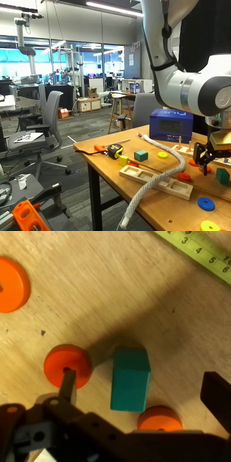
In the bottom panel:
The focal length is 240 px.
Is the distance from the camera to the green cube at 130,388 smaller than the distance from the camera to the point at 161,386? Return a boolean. true
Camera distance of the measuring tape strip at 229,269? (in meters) about 0.141 meters
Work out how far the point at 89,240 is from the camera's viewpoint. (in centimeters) about 14.4 centimeters
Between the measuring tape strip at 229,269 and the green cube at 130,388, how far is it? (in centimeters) about 9.1 centimeters
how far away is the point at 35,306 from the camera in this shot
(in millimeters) about 163 millimeters
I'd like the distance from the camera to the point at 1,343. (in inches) about 7.0 inches
